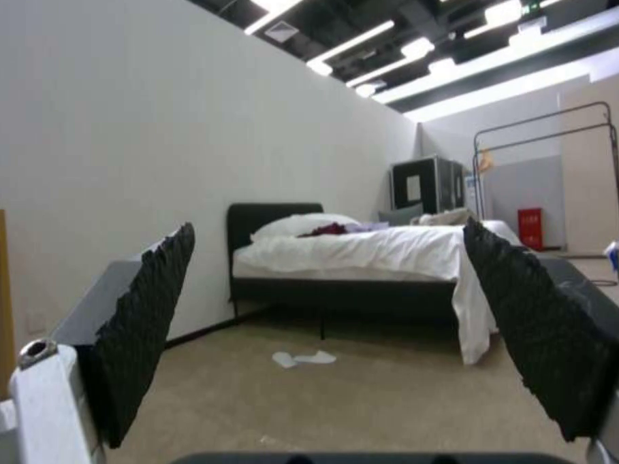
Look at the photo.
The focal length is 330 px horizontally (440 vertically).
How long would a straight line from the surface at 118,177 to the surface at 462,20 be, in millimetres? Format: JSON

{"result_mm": 6621}

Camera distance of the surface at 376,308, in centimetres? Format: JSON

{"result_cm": 205.6}

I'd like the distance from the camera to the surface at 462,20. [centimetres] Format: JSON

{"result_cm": 646.2}

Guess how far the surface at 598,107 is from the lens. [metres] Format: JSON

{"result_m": 4.711}

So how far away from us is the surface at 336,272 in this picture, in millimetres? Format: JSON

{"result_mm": 2209}

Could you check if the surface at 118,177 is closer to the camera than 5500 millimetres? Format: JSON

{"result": true}

